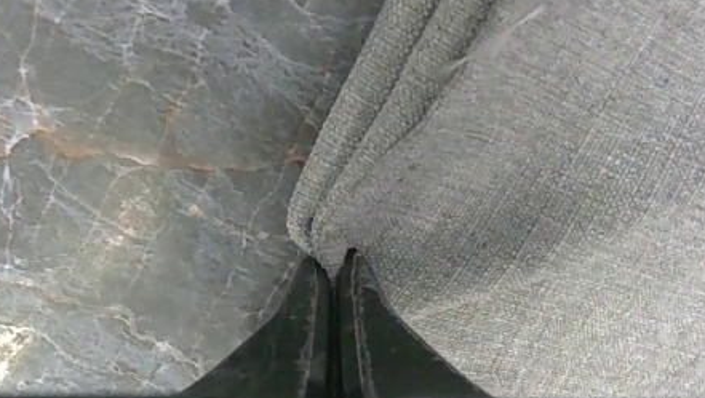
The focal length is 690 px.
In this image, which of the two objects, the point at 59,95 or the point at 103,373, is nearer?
the point at 59,95

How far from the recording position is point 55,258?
5.59 inches

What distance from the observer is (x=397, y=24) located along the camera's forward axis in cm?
13.0

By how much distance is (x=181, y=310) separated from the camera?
6.00 inches

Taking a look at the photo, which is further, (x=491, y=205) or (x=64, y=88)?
(x=491, y=205)

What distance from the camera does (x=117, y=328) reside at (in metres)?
0.152

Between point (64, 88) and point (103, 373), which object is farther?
point (103, 373)

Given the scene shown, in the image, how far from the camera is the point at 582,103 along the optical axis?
14.5 cm

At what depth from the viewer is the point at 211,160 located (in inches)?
5.45

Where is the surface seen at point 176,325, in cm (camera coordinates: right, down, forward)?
(-3.9, 2.8, 15.4)

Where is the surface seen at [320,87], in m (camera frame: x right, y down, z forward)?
(-0.006, -0.022, 0.136)

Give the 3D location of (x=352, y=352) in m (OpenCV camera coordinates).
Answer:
(0.000, 0.021, 0.094)

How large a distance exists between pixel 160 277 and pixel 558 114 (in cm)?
9.1

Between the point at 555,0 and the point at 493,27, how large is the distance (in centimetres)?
1.3

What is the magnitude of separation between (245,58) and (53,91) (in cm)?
3.6

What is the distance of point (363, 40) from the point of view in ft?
0.437

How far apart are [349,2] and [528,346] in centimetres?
9.7

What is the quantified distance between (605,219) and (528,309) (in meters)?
0.028

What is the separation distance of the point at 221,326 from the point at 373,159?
0.052m

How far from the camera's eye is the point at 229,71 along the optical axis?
131 millimetres

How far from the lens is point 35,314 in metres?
0.147
